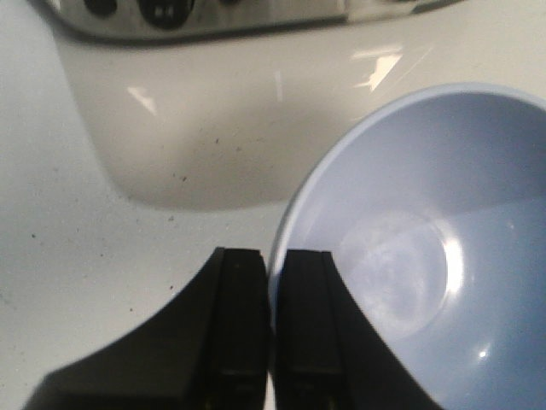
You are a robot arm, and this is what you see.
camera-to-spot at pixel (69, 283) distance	234 millimeters
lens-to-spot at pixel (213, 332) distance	81 millimeters
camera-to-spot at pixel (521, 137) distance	147 millimeters
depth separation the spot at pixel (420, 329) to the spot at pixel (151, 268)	63 millimeters
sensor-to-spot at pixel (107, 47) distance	254 millimeters
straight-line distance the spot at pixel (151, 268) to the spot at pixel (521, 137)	190 millimeters
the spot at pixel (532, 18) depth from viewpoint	264 millimeters
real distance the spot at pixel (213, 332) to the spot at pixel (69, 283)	186 millimeters
